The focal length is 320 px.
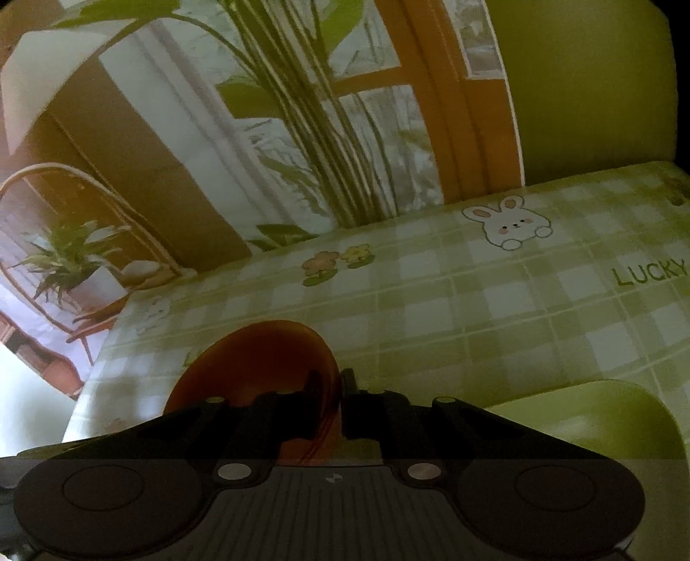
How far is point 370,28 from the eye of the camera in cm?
22.6

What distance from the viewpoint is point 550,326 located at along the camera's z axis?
189 mm

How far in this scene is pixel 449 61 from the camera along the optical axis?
242 millimetres

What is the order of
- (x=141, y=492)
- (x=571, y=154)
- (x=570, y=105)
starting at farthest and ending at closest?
1. (x=571, y=154)
2. (x=570, y=105)
3. (x=141, y=492)

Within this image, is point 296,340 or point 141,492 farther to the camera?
point 296,340

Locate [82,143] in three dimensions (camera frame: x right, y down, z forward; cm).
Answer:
(-32.1, -20.4, 28.6)

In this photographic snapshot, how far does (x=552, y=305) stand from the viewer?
19.8 centimetres

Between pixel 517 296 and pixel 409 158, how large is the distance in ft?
0.668

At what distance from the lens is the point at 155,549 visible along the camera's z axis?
0.105 ft

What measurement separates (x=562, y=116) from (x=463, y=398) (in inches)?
13.40

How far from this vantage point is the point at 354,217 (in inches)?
16.22

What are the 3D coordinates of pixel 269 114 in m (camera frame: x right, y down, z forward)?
(-0.066, -0.202, 0.302)

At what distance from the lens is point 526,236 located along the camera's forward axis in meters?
0.253

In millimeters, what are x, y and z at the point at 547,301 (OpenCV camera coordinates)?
(161, 0, 202)

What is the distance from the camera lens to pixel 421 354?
221mm

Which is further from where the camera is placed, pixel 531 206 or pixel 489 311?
pixel 531 206

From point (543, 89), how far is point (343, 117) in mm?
233

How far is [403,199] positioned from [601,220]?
0.783 ft

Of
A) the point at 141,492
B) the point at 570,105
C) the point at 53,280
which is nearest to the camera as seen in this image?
the point at 141,492

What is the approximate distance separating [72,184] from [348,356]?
1.456 ft

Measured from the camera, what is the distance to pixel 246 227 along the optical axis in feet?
1.418

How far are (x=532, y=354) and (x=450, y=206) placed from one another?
8.61 inches

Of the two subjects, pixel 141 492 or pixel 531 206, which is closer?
pixel 141 492
